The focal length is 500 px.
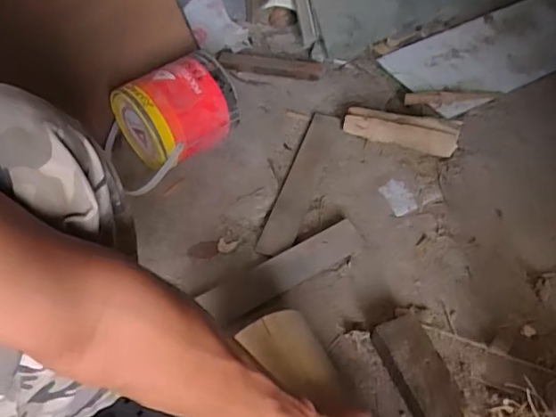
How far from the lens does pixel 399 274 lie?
756 mm

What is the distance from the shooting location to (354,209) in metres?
0.828

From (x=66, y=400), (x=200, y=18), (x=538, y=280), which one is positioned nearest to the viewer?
(x=66, y=400)

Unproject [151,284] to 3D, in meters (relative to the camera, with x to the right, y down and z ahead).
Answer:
(-0.078, 0.047, 0.310)

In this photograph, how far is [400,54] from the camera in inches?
43.83

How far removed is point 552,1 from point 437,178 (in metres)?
0.665

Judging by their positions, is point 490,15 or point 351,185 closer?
point 351,185

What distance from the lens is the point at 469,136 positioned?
94.3 cm

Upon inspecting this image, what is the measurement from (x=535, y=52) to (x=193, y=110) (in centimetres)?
87.8

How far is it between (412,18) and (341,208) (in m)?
0.611

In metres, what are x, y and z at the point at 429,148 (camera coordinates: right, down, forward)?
(0.268, -0.107, 0.896)

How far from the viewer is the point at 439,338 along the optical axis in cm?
68.5

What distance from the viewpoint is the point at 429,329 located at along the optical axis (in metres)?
0.687

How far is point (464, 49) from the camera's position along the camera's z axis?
114.2 cm

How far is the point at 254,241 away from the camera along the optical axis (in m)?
0.784

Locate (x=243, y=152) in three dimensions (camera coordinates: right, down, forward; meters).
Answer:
(-0.063, -0.102, 0.921)

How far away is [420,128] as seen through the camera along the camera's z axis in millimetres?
886

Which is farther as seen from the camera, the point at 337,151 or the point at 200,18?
the point at 200,18

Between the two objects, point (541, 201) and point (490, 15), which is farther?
point (490, 15)

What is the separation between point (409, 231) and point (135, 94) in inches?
18.59

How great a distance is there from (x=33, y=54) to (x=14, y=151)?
2.115 feet

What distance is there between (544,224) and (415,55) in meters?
0.492

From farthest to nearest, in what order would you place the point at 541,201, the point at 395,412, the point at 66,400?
the point at 541,201 > the point at 395,412 > the point at 66,400
